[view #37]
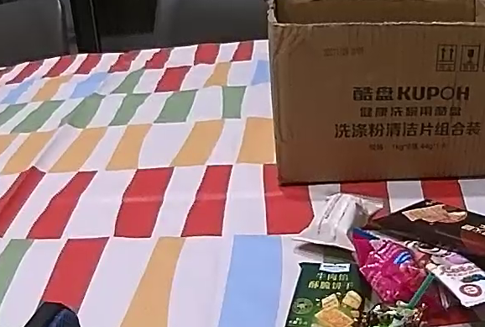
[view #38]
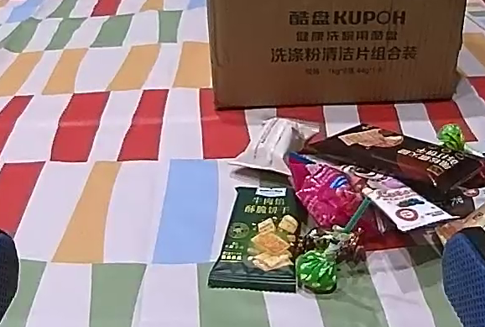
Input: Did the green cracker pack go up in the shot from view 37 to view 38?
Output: Yes.
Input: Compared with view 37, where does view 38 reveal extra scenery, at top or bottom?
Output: Bottom.
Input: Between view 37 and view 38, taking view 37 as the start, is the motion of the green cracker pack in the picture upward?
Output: Yes.
